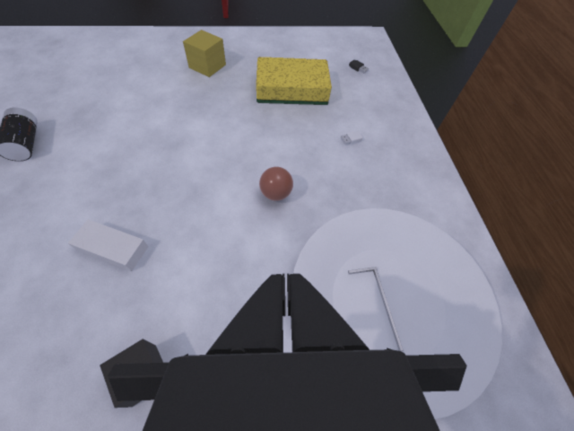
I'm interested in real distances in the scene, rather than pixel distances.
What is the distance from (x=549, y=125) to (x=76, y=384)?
0.776 meters

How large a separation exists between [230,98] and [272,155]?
13.1 centimetres

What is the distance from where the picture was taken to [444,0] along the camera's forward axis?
6.763 feet

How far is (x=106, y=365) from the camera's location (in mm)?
233

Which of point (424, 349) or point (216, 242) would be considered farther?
point (216, 242)

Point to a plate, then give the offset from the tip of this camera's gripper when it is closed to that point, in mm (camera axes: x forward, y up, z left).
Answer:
[415,292], offset (144, -43, -132)

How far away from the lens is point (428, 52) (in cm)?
193.2

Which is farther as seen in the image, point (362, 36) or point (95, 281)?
point (362, 36)

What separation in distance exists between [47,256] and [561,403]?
0.508 m

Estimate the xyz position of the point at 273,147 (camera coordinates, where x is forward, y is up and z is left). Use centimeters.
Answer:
(40.9, 9.2, 1.9)

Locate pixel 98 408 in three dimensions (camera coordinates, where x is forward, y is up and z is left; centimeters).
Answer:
(24.7, -15.7, 15.5)

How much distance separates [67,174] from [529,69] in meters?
0.793

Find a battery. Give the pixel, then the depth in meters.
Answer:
[17, 134], 0.358 meters

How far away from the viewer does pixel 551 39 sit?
53.2 centimetres

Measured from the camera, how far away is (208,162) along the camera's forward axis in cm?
39.0

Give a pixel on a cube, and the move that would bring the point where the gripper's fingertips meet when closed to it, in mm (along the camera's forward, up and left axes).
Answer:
(204,53), offset (283, 276, 121)

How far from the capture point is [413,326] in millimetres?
291

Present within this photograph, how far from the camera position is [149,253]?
32.0 cm

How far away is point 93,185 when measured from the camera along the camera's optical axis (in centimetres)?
36.1

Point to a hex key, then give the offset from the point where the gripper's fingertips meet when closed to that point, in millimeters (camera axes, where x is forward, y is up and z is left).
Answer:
[384, 302], offset (134, -50, -97)

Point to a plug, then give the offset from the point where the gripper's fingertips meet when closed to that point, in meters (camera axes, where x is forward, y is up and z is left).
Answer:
(352, 137), offset (0.250, 0.142, -0.090)

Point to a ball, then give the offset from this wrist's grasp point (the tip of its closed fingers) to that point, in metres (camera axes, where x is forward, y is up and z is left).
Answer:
(276,183), offset (0.168, 0.071, 0.011)

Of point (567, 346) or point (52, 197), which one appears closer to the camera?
point (52, 197)
